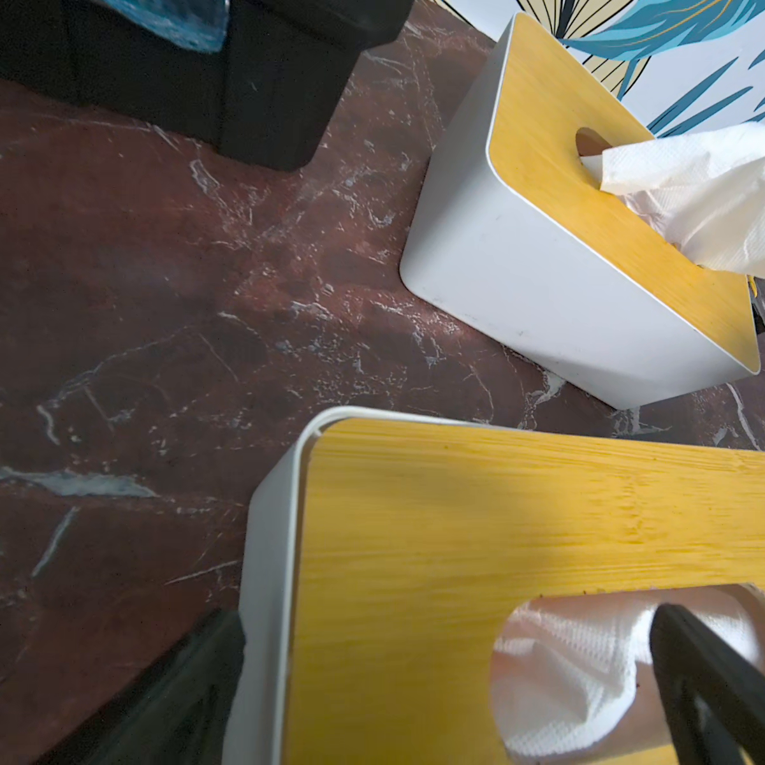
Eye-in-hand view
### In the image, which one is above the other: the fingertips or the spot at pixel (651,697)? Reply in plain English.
The fingertips appear above the spot at pixel (651,697) in the image.

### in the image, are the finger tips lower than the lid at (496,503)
Yes.

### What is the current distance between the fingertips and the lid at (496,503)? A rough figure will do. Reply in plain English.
The gap from the gripper tips to the lid at (496,503) is around 35 millimetres.

